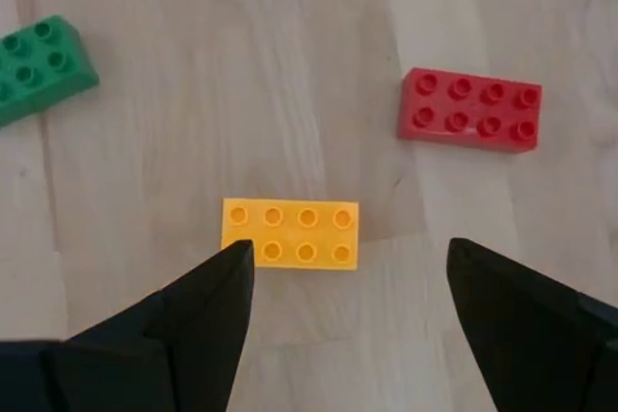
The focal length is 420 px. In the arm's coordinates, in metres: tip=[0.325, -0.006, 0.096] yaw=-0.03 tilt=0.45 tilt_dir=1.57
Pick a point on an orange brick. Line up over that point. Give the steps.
Orange brick: pixel (289, 234)
Spot straight below the gripper: (332, 242)
Offset right in the picture ≈ -0.020 m
Offset up in the picture ≈ 0.003 m
Picture right, in the arm's axes = (cos(yaw), sin(yaw)) = (cos(-0.03), sin(-0.03)) = (1.000, -0.030)
Picture up, in the arm's axes = (-sin(yaw), cos(yaw)) = (0.030, 1.000)
Move = offset right × picture right + offset up × picture up = -0.020 × (1.000, -0.030) + 0.003 × (0.030, 1.000) = (-0.020, 0.004) m
New position = tip + move = (0.325, -0.006) + (-0.020, 0.004) = (0.305, -0.002) m
Distance to move = √((-0.020)² + 0.004²) = 0.02040 m
Lined up before moving (within 0.02 m)? 0.02040 ≥ 0.02, so no
